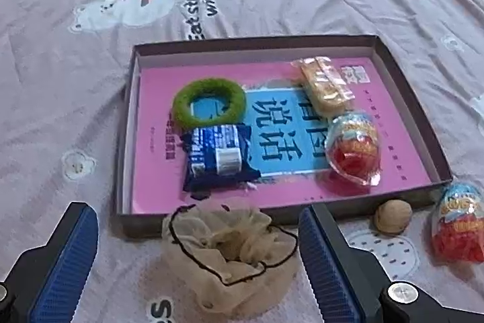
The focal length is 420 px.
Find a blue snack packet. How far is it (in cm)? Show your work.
Position in the image: (217, 153)
Edges: (211, 126), (223, 187)
Apparent span = √((223 - 211)² + (187 - 126)²) = 62 px
Actual span ≈ 5.8 cm
Distance = focal length × actual span / apparent span = 420 × 5.8 / 62 = 39.3 cm
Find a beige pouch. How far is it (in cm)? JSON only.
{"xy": [236, 260], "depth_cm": 29.3}
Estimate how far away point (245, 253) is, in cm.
28.9
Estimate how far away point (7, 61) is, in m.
0.499
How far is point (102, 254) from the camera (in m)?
0.319
